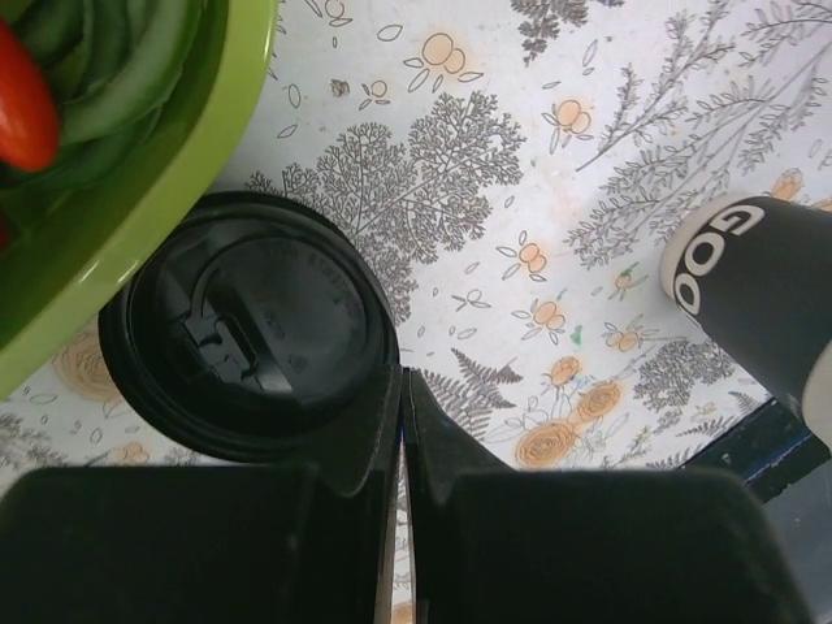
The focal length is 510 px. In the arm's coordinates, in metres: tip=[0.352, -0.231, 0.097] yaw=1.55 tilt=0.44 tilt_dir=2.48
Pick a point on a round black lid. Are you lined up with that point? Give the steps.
Round black lid: pixel (250, 330)
Spot straight below the gripper: (379, 328)
Gap right in the picture ≈ -0.043 m
Gap up in the picture ≈ -0.003 m
Picture right, in the arm's axes = (cos(yaw), sin(yaw)) = (cos(1.55), sin(1.55)) = (0.021, 1.000)
Picture up, in the arm's axes = (-sin(yaw), cos(yaw)) = (-1.000, 0.021)
Move = gap right × picture right + gap up × picture up = -0.043 × (0.021, 1.000) + (-0.003) × (-1.000, 0.021) = (0.002, -0.043) m
New position = tip + move = (0.352, -0.231) + (0.002, -0.043) = (0.354, -0.274) m
Length of the move = √(0.002² + (-0.043)²) = 0.043 m
Lined up (within 0.02 m)? 0.043 ≥ 0.02, so no
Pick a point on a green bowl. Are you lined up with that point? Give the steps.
Green bowl: pixel (82, 241)
Spot straight below the gripper: (379, 328)
Gap right in the picture ≈ -0.074 m
Gap up in the picture ≈ 0.047 m
Picture right, in the arm's axes = (cos(yaw), sin(yaw)) = (cos(1.55), sin(1.55)) = (0.021, 1.000)
Picture up, in the arm's axes = (-sin(yaw), cos(yaw)) = (-1.000, 0.021)
Move = gap right × picture right + gap up × picture up = -0.074 × (0.021, 1.000) + 0.047 × (-1.000, 0.021) = (-0.049, -0.073) m
New position = tip + move = (0.352, -0.231) + (-0.049, -0.073) = (0.303, -0.304) m
Length of the move = √((-0.049)² + (-0.073)²) = 0.088 m
Lined up (within 0.02 m)? 0.088 ≥ 0.02, so no
